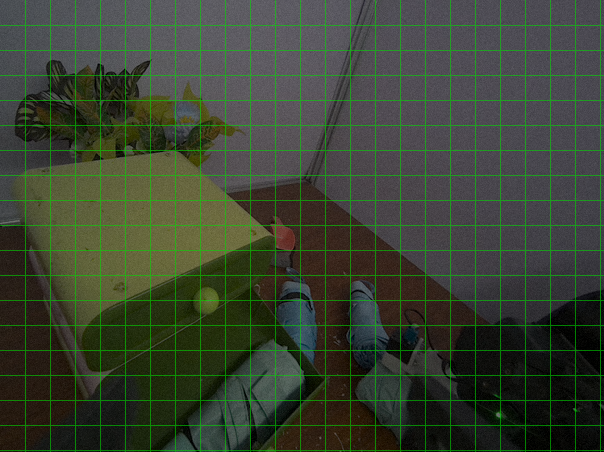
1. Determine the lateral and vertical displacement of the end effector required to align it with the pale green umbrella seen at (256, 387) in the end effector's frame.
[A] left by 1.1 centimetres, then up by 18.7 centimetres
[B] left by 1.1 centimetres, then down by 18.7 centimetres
B
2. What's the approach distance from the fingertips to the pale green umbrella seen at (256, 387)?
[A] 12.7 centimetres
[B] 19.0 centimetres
A
